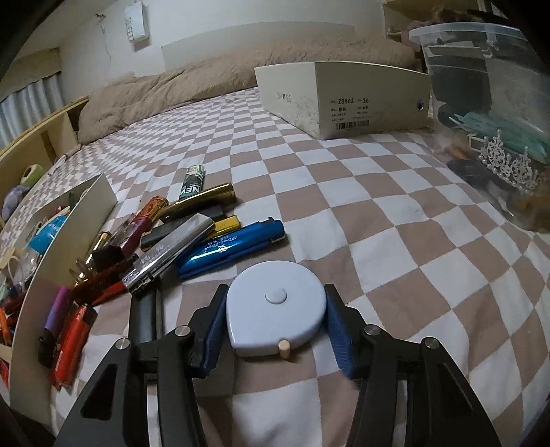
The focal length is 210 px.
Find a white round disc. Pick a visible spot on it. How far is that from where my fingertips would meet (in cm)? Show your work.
Where the fingertips would meet: at (278, 295), depth ≈ 12.9 cm
White round disc: at (277, 300), depth ≈ 9.6 cm
Ahead = object depth − fingertip depth = 9.6 − 12.9 = -3.3 cm
Right of the fingertips ≈ -0.1 cm
Down from the fingertips ≈ -0.7 cm
Straight-line distance = √(ahead² + right² + down²) = √((-3.3)² + (-0.1)² + (-0.7)²) = 3.4 cm
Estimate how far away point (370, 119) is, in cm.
26.5
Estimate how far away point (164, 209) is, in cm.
16.9
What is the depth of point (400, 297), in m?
0.095
